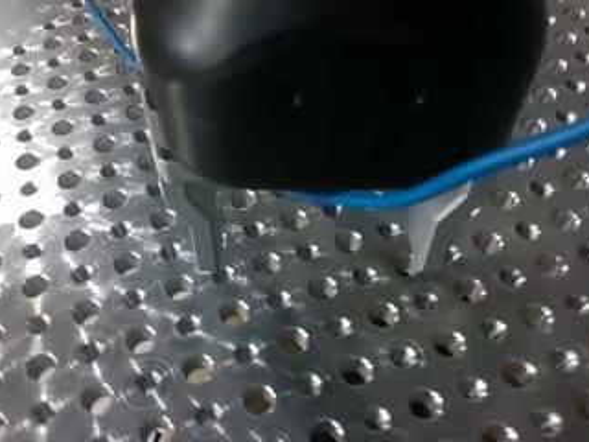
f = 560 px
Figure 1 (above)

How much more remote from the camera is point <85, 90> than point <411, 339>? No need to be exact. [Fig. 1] Estimated 66 mm.
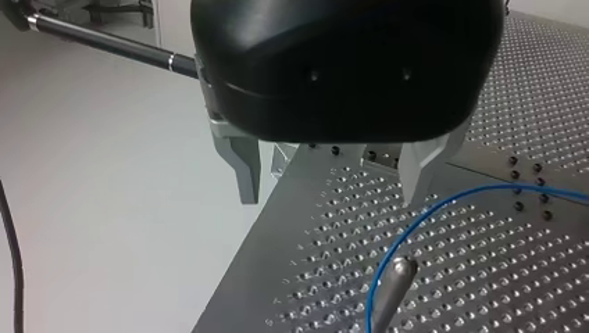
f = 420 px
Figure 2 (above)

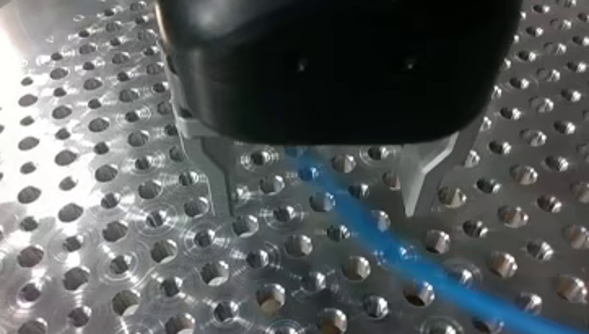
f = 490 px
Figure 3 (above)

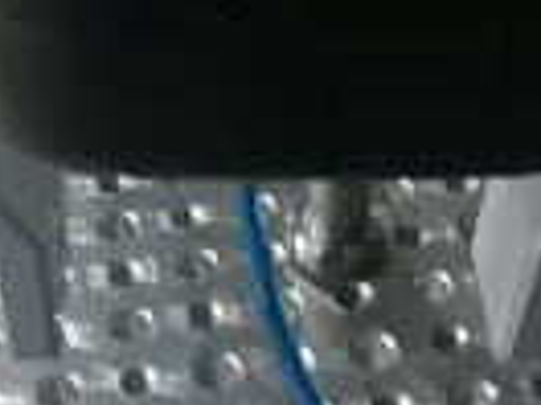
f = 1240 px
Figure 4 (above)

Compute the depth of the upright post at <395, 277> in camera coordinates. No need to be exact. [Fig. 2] That's 182 mm.
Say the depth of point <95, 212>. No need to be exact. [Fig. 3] 176 mm.
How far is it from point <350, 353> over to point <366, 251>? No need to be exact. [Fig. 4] Just about 23 mm.
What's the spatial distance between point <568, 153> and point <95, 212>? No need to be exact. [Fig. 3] I get 173 mm.
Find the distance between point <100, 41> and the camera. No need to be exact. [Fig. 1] Around 250 mm.
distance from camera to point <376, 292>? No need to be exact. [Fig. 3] Its depth is about 151 mm.
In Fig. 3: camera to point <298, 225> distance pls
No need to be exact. I'd estimate 168 mm.
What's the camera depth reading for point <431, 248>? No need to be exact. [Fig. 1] 157 mm or so.
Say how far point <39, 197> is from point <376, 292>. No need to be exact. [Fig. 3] Approximately 126 mm.
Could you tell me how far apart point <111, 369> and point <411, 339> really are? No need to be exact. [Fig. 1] approx 87 mm
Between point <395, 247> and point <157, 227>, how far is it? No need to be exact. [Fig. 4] Somewhere around 48 mm.
